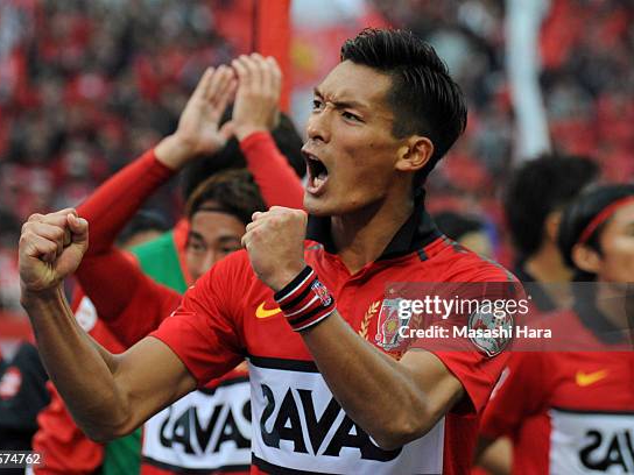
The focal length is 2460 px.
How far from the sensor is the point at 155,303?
25.8 ft

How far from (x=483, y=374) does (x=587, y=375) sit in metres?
2.74

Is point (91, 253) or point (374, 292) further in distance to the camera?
point (91, 253)

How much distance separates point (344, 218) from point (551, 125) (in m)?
29.3

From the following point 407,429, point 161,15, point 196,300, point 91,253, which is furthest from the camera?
point 161,15

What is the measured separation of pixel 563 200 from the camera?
1212 cm

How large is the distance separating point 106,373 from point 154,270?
342 cm

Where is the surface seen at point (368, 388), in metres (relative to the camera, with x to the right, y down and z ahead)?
(0.11, 0.31, 5.12)

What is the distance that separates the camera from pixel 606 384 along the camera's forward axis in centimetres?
838

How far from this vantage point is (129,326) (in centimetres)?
775

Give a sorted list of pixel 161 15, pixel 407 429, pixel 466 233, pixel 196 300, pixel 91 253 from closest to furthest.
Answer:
pixel 407 429 < pixel 196 300 < pixel 91 253 < pixel 466 233 < pixel 161 15

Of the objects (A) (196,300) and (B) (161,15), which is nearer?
(A) (196,300)

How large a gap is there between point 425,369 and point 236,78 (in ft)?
10.7

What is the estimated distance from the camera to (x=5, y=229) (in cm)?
2829

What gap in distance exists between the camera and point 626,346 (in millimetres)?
8600

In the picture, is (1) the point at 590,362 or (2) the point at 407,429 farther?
(1) the point at 590,362

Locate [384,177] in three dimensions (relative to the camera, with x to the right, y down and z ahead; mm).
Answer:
(166, -149, 6097)

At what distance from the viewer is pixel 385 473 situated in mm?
5820

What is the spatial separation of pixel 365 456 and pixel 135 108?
28.4 metres

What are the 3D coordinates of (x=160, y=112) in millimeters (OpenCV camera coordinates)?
(-2124, -1698, 33316)

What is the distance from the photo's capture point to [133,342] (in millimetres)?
7860

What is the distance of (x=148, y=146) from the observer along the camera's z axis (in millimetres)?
31941

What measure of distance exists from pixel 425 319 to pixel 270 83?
101 inches
